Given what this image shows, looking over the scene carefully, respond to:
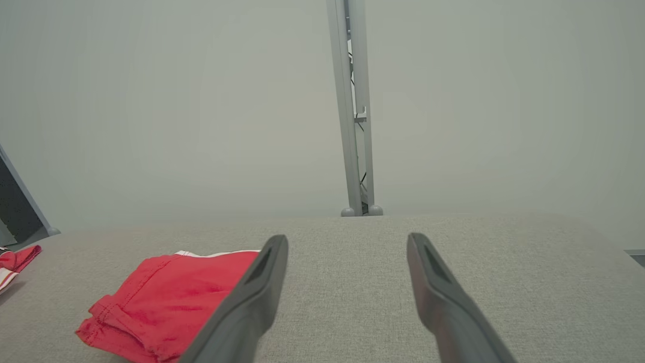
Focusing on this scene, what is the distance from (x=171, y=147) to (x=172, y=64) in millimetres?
206

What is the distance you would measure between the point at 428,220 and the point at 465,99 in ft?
1.140

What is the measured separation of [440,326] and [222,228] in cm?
51.4

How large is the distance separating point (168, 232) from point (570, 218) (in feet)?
2.292

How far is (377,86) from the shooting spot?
700 millimetres

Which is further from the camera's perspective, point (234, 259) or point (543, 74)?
point (543, 74)

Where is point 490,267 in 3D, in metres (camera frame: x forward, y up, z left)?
(0.340, -0.105, -0.206)

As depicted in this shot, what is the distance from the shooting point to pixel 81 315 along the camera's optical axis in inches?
14.05

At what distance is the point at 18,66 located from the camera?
2.598 ft

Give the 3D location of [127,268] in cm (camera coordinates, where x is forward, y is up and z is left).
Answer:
(44.0, -12.9, 28.6)

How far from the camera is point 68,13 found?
730mm

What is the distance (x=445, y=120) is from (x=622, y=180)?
47.3 cm

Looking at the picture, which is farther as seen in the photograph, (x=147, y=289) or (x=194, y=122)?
(x=194, y=122)

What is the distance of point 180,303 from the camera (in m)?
0.282

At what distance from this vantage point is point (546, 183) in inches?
27.75

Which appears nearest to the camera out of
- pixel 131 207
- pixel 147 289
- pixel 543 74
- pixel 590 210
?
pixel 147 289

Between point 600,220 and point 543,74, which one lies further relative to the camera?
point 600,220

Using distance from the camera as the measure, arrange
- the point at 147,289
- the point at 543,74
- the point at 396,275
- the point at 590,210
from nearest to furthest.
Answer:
the point at 147,289 < the point at 396,275 < the point at 543,74 < the point at 590,210

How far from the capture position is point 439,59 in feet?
2.146

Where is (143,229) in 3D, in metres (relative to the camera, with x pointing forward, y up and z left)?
(0.591, -0.094, 0.347)

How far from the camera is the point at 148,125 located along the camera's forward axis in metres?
0.813

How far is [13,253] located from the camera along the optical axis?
1.727 feet

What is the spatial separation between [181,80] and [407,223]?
628 millimetres
